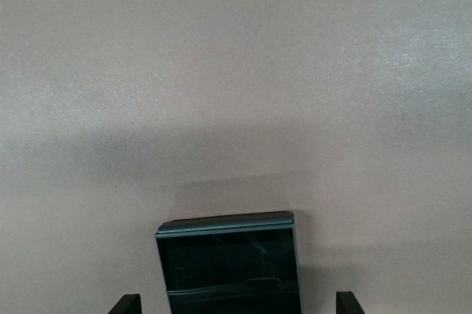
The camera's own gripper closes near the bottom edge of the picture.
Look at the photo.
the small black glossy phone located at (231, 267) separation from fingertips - 1.9 centimeters.
